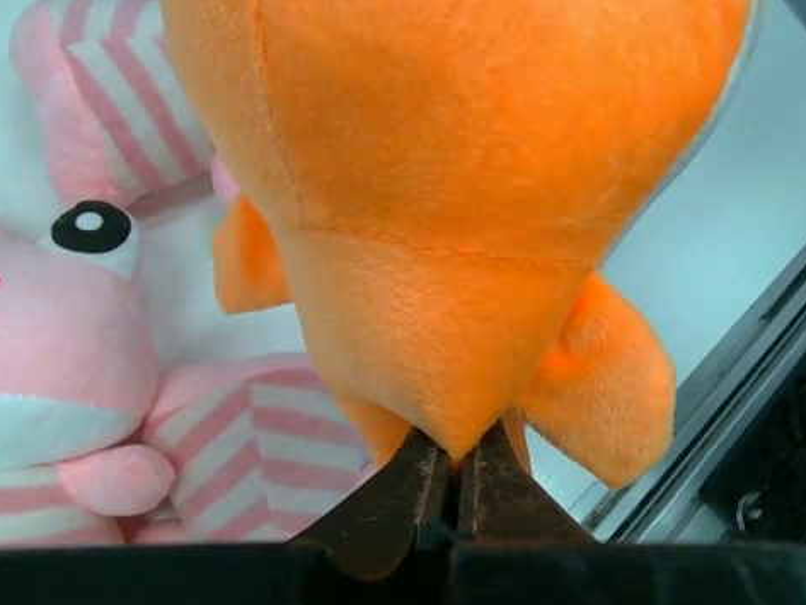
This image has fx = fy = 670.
Say how far the tool tip is from the orange monster at pixel (469,152). Tell me briefly.
Roughly 2.9 inches.

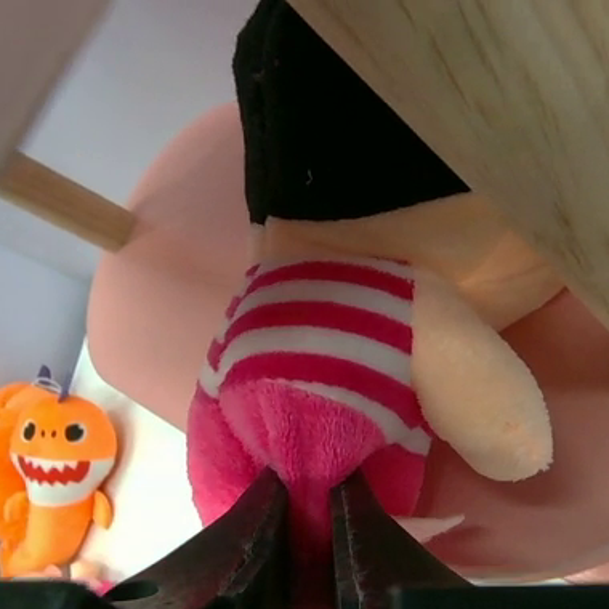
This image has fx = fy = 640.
Say how far the tool tip is from the doll at pixel (321,345). Tell me briefly.
Roughly 1.2 inches.

